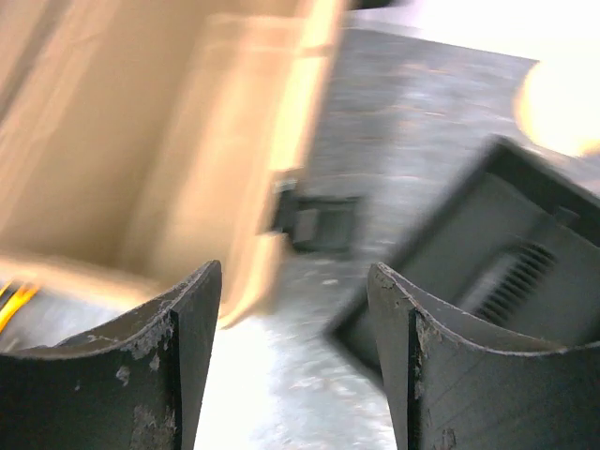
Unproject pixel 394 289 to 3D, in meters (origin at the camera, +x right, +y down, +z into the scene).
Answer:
(0.029, 0.019, 0.111)

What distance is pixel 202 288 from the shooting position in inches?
4.73

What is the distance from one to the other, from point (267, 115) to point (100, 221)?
0.237 metres

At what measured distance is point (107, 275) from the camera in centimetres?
41.9

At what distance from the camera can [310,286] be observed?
0.406 meters

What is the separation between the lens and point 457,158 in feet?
1.412

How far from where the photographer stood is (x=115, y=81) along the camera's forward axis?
1.254ft

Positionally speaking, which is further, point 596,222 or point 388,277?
point 596,222

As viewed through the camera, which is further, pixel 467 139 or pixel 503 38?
pixel 503 38

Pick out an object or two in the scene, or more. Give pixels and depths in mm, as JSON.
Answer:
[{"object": "box wall", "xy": [141, 122], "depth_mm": 429}, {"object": "tray", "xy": [498, 253], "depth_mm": 388}]

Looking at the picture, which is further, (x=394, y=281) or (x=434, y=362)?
(x=394, y=281)

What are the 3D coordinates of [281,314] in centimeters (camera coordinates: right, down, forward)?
(-1.8, 9.6, 40.1)

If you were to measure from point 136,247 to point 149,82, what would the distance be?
19.7 cm

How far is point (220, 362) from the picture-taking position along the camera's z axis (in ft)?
1.291

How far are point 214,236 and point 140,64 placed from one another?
0.697ft

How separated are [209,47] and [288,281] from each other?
1.178ft

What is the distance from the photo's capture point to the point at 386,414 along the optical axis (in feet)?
1.171

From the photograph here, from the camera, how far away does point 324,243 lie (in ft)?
0.888
